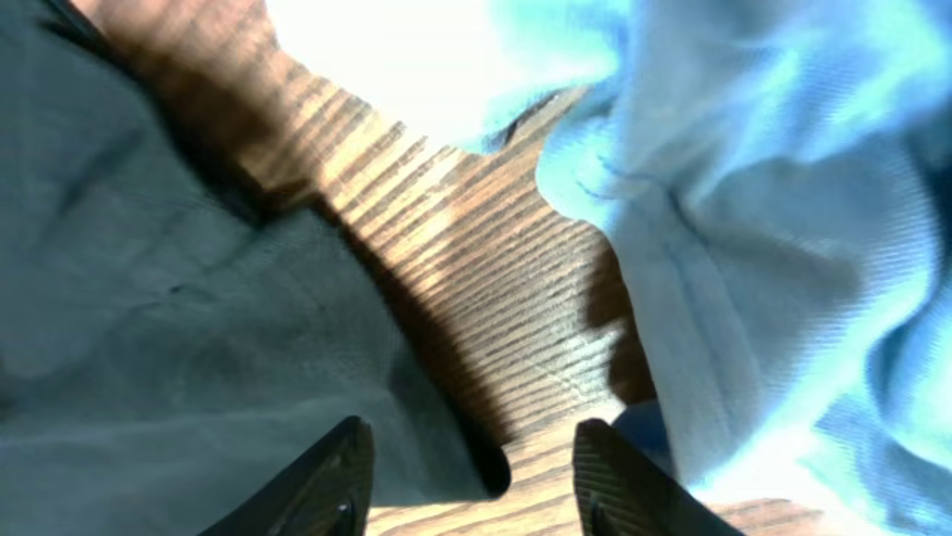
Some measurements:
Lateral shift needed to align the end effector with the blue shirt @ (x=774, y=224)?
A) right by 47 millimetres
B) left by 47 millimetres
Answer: A
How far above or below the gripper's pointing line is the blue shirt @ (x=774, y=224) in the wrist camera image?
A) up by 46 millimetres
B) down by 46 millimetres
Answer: A
